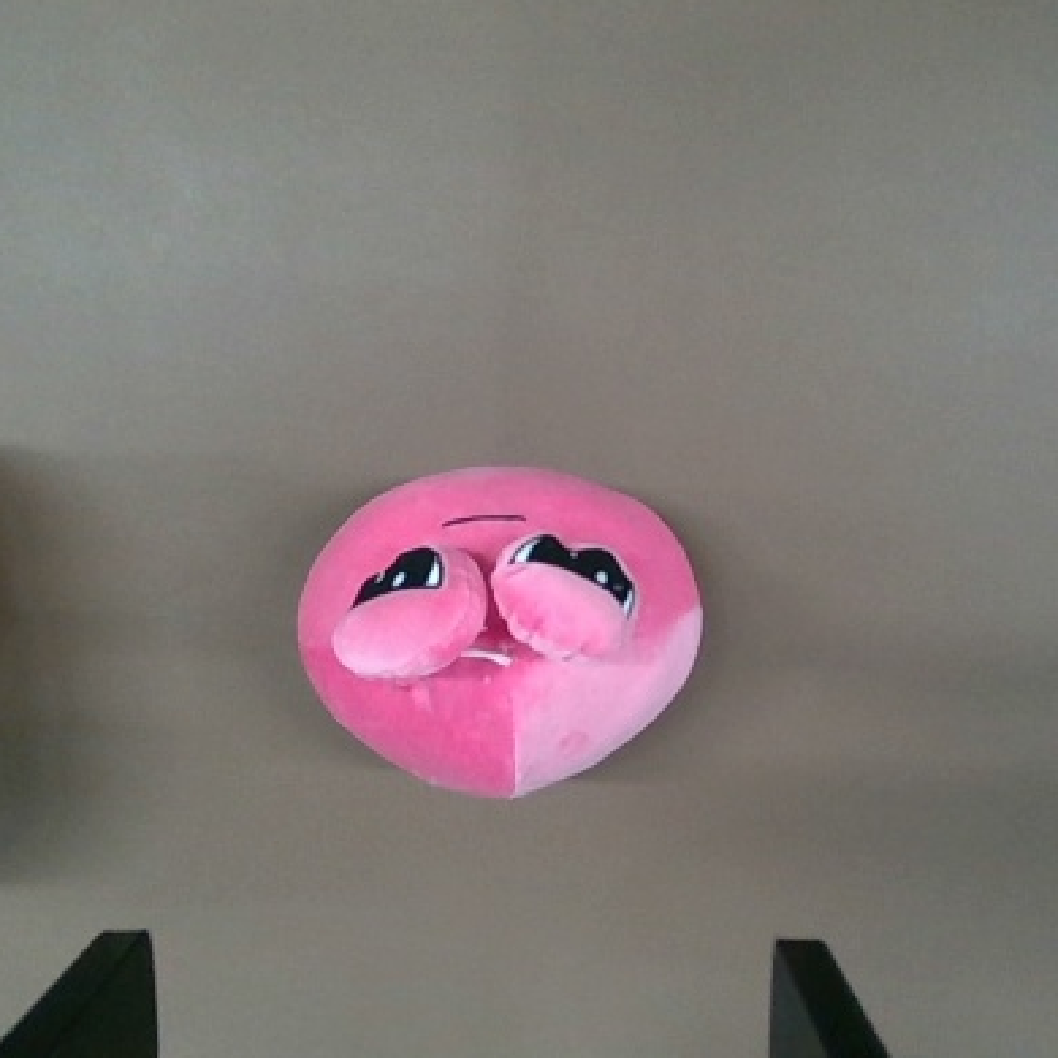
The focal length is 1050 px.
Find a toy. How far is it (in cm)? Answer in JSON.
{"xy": [497, 622], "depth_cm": 40.3}
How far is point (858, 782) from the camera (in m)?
0.576
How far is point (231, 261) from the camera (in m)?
0.541
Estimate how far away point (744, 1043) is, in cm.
60.8
